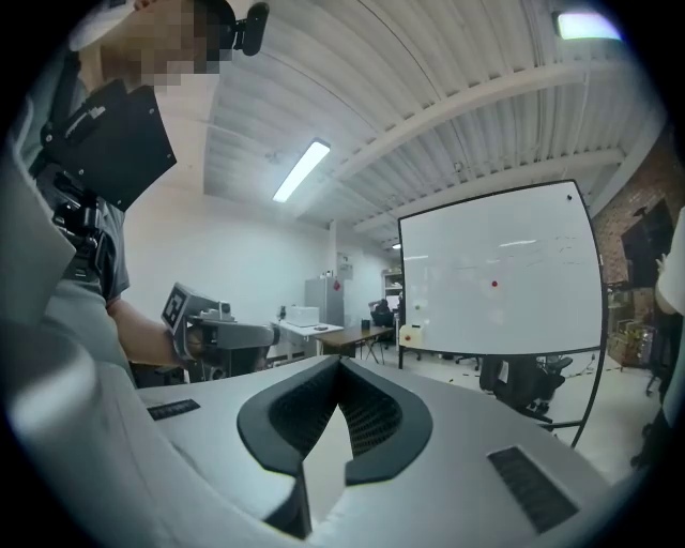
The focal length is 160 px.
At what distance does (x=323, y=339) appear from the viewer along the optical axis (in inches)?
69.08

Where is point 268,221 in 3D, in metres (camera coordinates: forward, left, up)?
(3.218, 1.539, 1.057)

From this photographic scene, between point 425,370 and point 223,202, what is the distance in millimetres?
4864

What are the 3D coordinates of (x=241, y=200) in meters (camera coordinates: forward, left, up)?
(2.869, 2.022, 1.429)

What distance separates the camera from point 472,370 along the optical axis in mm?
1983

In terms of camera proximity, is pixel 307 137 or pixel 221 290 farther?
pixel 221 290

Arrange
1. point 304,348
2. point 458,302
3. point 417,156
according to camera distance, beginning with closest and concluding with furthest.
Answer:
1. point 458,302
2. point 417,156
3. point 304,348

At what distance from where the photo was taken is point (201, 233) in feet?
7.604

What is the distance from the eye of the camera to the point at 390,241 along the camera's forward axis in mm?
5633

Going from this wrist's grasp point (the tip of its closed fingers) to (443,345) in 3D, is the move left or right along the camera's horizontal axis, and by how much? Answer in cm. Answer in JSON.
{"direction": "right", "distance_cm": 66.1}

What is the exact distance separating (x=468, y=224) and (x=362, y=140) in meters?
1.876

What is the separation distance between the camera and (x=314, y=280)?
3.287m

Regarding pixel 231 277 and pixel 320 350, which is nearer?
pixel 320 350

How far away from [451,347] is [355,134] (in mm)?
2525

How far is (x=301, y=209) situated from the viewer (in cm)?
327.0

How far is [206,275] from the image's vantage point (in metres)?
2.302

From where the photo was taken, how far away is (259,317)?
2812mm

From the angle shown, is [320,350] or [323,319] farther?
[323,319]

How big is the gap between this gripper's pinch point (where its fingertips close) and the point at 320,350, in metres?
2.357

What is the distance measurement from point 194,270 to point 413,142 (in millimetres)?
3937

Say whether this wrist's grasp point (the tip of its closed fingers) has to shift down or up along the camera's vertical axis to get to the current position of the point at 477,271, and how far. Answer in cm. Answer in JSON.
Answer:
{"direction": "up", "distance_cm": 4.8}

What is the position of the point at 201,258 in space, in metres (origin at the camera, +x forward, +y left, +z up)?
(2.287, 2.381, 0.206)

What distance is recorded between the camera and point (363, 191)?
3025 millimetres

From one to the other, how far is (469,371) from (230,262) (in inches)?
178.23

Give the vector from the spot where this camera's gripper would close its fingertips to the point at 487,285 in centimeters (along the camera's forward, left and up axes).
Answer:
(64.7, -87.0, -3.4)

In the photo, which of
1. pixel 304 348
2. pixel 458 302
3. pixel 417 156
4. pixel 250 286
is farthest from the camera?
pixel 304 348

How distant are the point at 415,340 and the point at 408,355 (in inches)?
113.87
